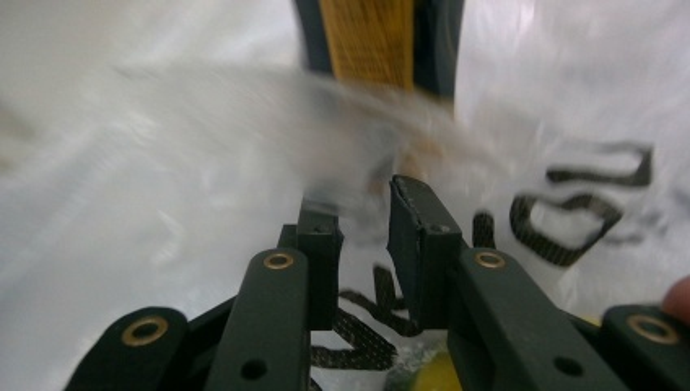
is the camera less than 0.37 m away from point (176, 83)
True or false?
True
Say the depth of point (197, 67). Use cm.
Roughly 20 cm
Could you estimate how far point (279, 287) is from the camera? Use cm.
Roughly 7 cm
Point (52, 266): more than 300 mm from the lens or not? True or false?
False
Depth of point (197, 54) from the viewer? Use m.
Roughly 0.21 m
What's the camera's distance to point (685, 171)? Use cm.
Roughly 13 cm
